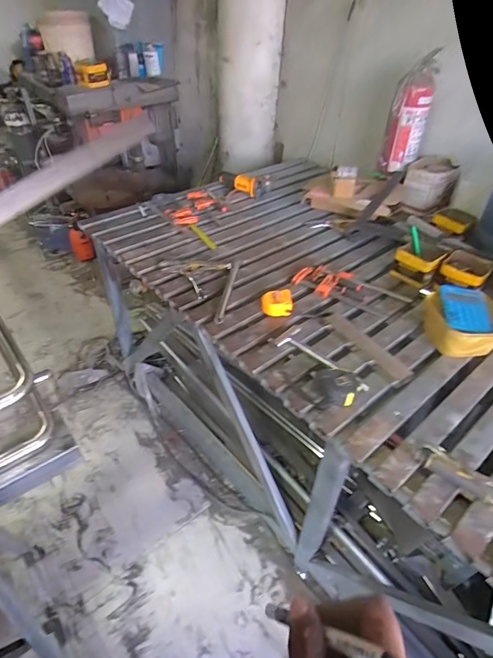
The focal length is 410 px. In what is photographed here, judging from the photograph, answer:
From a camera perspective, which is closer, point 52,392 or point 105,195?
point 52,392

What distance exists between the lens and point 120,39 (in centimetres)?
214.2

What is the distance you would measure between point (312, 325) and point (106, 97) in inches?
62.31

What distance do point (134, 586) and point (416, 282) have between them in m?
1.343

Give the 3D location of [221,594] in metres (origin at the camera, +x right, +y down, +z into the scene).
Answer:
(-0.085, 0.894, 1.365)

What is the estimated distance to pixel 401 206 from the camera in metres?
1.517

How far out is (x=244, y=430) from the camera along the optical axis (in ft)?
4.423

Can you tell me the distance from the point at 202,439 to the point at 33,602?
76.7 centimetres

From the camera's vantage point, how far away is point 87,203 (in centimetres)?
227.5

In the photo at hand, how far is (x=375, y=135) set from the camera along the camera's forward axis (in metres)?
1.726

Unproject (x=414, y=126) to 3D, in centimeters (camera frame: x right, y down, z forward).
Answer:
(58.7, -70.7, 141.6)

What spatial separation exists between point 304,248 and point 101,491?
3.998 feet

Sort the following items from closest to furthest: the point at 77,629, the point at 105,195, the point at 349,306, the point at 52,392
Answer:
the point at 349,306
the point at 77,629
the point at 52,392
the point at 105,195

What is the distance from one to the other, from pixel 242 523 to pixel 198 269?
974 millimetres

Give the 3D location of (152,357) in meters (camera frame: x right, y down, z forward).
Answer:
(-0.477, 0.145, 2.066)

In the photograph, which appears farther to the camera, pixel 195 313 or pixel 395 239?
pixel 395 239

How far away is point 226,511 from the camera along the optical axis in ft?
5.125

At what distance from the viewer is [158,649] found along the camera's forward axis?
48.15 inches

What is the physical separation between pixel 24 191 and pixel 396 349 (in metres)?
0.847

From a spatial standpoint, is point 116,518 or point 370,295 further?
point 116,518

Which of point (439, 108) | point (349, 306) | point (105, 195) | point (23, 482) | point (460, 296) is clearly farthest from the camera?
point (105, 195)

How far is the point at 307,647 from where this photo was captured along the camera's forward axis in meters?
0.268

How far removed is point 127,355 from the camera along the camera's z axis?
1.890m
